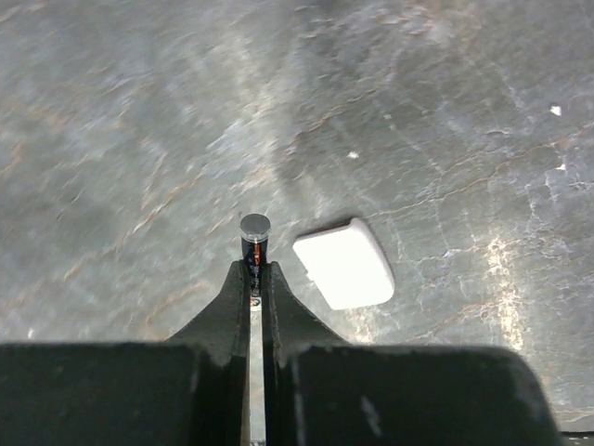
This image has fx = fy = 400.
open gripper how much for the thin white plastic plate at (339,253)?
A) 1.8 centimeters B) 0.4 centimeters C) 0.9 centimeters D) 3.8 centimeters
D)
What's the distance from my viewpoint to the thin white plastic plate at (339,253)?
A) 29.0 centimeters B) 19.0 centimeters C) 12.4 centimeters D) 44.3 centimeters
B)
